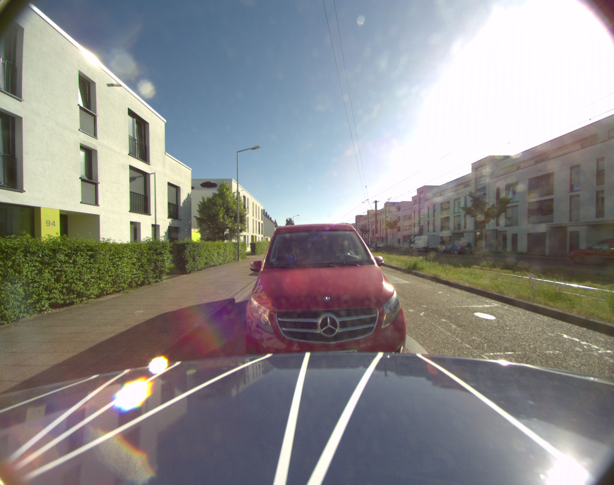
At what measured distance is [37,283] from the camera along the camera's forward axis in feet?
13.8

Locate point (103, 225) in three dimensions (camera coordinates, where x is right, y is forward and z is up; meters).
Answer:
(-8.94, 9.41, 0.85)

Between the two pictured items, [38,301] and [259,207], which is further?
[259,207]

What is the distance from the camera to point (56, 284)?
14.8 feet

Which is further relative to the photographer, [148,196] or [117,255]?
[148,196]

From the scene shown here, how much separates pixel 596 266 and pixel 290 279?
22.0 m

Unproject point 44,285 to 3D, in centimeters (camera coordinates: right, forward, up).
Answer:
(-521, 426, -81)

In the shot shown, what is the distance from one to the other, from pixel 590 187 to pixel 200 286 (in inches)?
1254

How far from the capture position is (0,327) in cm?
367

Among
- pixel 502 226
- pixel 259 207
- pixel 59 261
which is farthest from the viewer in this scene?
pixel 259 207

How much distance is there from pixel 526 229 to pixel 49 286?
3657cm

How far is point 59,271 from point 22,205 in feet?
15.2

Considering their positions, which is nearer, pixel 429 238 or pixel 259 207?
pixel 429 238

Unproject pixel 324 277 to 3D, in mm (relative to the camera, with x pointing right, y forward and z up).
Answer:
(222, 2885, -430)

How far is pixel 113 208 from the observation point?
32.6 ft

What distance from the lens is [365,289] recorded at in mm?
2578

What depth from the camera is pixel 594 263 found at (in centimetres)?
1341

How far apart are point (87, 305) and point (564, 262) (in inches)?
1059

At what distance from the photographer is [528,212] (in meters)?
24.6

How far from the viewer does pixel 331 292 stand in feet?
7.99

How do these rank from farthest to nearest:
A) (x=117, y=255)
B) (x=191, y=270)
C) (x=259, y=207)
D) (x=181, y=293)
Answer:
1. (x=259, y=207)
2. (x=191, y=270)
3. (x=181, y=293)
4. (x=117, y=255)

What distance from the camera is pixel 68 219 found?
915cm

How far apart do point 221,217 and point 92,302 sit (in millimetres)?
11274
